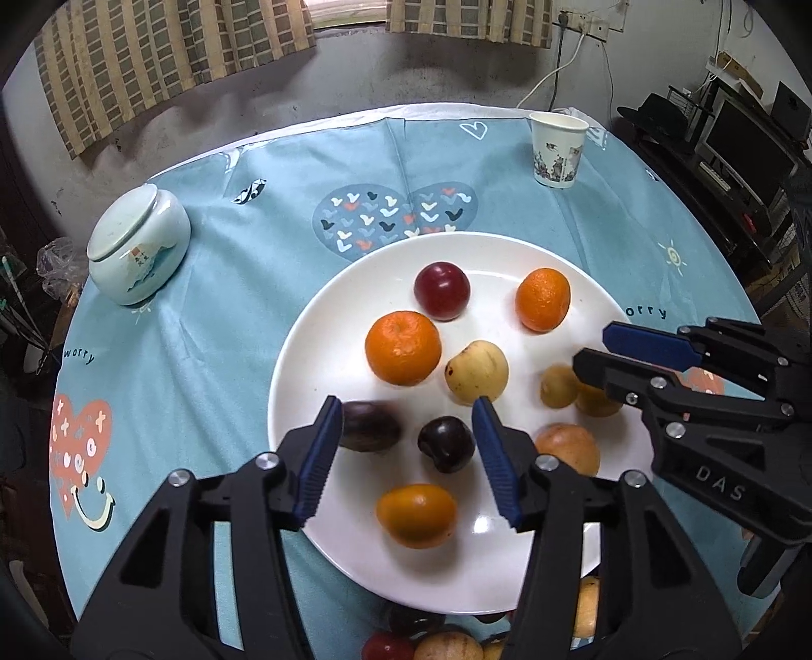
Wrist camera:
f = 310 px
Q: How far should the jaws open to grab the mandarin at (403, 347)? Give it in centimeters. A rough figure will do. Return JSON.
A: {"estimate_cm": 4}
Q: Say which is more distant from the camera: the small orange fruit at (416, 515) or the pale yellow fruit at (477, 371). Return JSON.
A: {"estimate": "pale yellow fruit"}
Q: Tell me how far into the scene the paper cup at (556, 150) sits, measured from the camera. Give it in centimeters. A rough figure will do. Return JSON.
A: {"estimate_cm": 28}
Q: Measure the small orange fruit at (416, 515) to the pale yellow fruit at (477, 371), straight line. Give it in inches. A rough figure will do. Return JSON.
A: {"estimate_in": 3}
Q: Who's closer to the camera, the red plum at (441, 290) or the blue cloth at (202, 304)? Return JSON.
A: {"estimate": "red plum"}
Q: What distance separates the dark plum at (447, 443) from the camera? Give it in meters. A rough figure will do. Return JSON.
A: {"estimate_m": 0.16}
